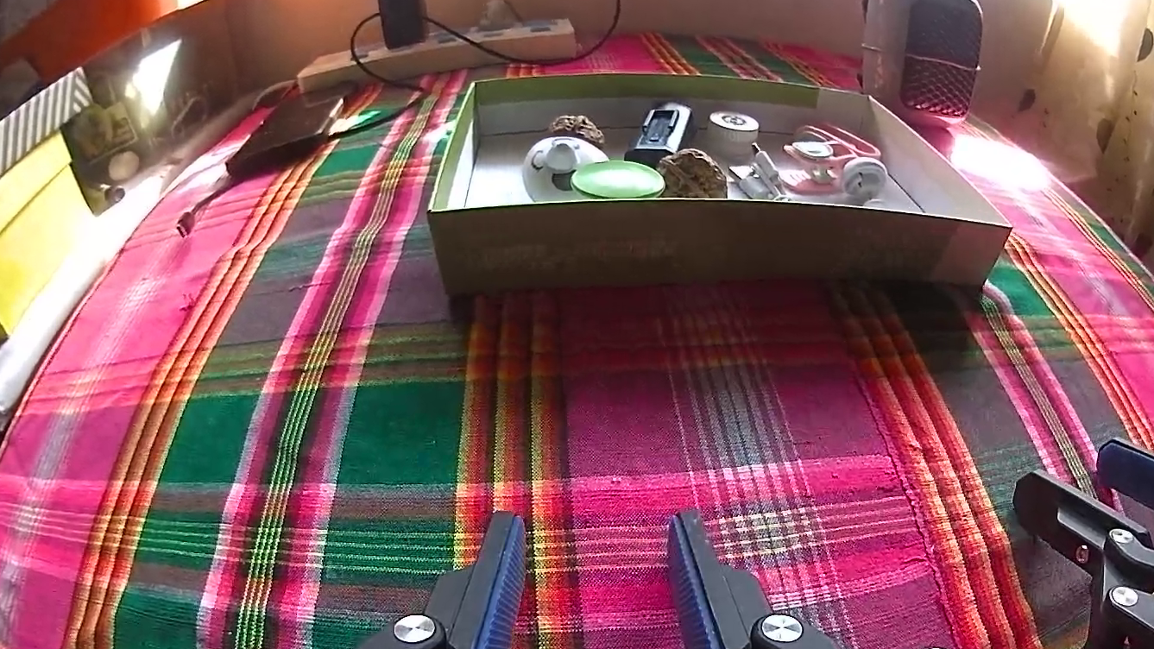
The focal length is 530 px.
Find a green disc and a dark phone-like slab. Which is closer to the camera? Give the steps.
Green disc: pixel (617, 179), depth ≈ 17.9 cm
Dark phone-like slab: pixel (289, 135), depth ≈ 28.4 cm
Comparison: 17.9 < 28.4
Closer: green disc
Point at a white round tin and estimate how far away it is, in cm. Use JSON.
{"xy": [734, 128], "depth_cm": 24.5}
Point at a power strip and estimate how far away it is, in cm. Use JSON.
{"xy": [440, 53], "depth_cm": 38.1}
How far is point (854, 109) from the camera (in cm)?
26.9
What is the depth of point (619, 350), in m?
0.17
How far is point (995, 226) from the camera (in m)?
0.17
